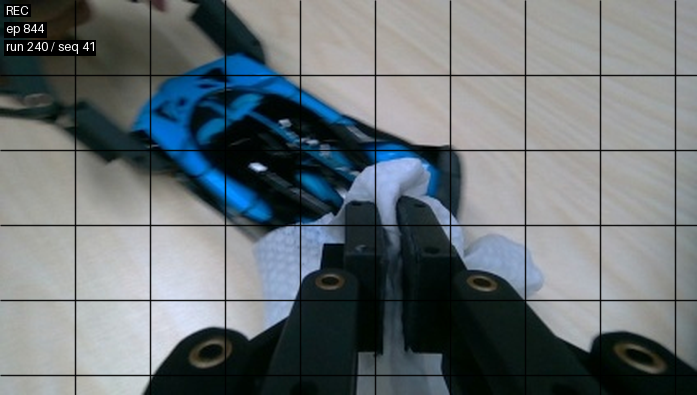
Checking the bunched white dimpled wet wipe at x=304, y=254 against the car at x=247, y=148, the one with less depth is the bunched white dimpled wet wipe.
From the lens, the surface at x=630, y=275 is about 14.4 cm away.
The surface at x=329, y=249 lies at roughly 8.5 cm from the camera.
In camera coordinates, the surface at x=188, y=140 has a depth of 14.6 cm.
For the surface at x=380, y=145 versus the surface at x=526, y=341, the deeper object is the surface at x=380, y=145.
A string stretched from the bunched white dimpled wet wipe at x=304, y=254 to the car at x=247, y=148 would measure 6.0 cm.
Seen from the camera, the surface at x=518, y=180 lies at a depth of 16.6 cm.
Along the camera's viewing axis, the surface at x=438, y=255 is 7.1 cm out.
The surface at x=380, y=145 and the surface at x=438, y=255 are 7.4 cm apart.
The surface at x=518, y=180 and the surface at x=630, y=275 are 5.8 cm apart.
